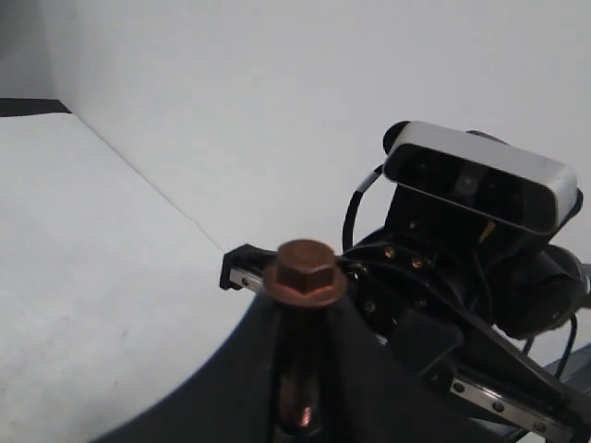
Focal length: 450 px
Could you tell me the width of the copper-coloured hex-head metal bolt near (305, 277)? Give it in inches. Number only. 0.7
Estimate how far from the lens the copper-coloured hex-head metal bolt near (305, 277) is. Give it in inches. Number only. 3.9
